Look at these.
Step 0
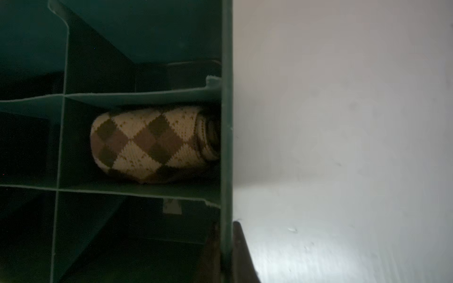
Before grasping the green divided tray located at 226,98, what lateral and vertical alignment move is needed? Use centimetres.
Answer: 0.1 to the right / 7.2 up
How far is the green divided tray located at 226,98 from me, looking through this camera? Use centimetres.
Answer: 6.9
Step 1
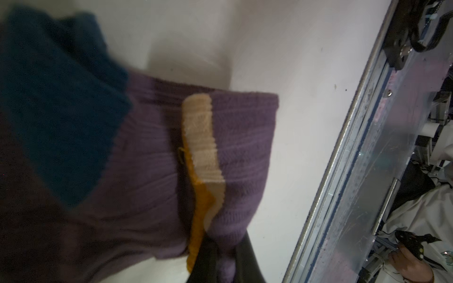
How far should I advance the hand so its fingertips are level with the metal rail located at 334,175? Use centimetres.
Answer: 10.3
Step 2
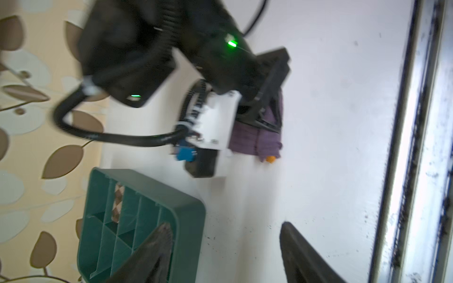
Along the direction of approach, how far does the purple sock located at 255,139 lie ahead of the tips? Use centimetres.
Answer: 17.5
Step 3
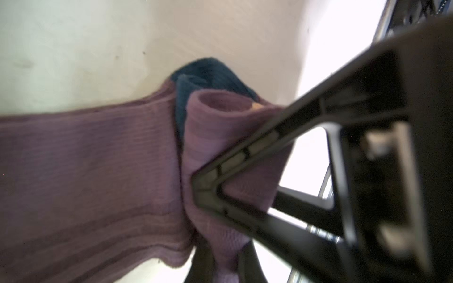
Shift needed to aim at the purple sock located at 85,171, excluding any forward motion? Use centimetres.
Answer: 5.9 to the left / 4.7 up
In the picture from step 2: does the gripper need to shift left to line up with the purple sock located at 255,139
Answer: no
